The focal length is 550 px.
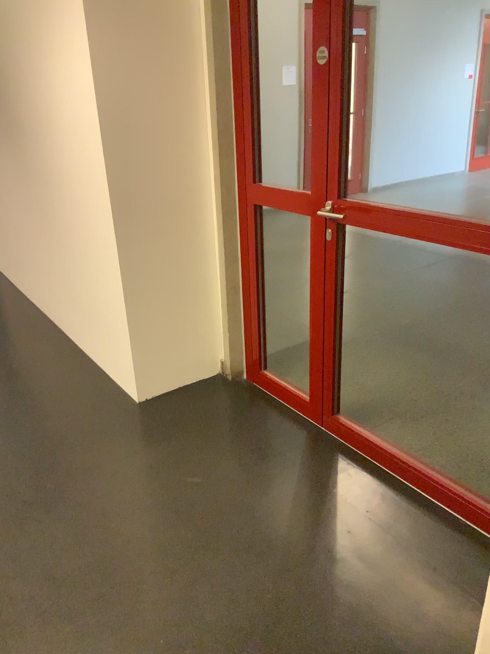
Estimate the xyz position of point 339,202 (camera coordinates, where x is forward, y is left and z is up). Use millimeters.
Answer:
(2162, -374, 493)

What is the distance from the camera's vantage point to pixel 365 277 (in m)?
4.56

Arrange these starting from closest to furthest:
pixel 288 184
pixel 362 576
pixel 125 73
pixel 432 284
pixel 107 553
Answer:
1. pixel 362 576
2. pixel 107 553
3. pixel 125 73
4. pixel 288 184
5. pixel 432 284

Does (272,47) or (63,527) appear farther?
(272,47)

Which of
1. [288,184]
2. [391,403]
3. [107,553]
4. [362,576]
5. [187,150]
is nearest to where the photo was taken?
[362,576]

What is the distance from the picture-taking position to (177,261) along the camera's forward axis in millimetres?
2791

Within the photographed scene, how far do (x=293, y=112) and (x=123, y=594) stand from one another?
2.35 metres

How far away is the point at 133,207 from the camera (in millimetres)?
2549

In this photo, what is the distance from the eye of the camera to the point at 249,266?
2767mm

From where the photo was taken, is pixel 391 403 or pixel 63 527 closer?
pixel 63 527

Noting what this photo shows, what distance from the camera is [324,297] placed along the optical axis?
7.63ft

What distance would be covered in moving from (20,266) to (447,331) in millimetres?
3393

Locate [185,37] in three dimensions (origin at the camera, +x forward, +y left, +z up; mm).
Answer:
(2423, 267, 1290)

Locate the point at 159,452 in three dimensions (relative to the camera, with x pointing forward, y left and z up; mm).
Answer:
(2501, 390, -570)

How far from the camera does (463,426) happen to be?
2599mm

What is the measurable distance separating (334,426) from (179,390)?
36.4 inches

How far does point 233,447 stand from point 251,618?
0.89 metres

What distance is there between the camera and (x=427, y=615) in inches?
66.5

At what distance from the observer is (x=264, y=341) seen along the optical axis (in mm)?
3408

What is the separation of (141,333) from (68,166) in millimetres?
957

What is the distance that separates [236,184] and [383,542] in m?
1.65

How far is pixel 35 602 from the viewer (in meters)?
1.78

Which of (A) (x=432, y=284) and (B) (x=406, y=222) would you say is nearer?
(B) (x=406, y=222)
